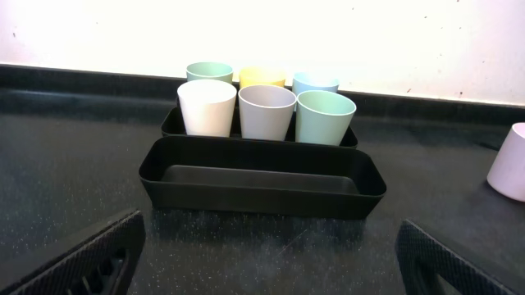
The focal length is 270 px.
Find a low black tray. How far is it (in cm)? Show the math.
Pixel: (258, 201)
Edge pixels: (139, 169), (385, 184)
Size in pixels = √((385 − 139)² + (184 − 169)²) = 246 px
Actual size ≈ 26.0 cm
Depth = focal length × actual size / size in pixels = 270 × 26.0 / 246 = 28.5 cm
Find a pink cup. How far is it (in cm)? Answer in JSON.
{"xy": [511, 162], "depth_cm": 33.5}
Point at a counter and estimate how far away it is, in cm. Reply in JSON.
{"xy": [66, 156], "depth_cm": 35.1}
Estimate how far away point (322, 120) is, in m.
0.321
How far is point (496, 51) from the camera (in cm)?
45.4
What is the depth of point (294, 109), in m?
0.339
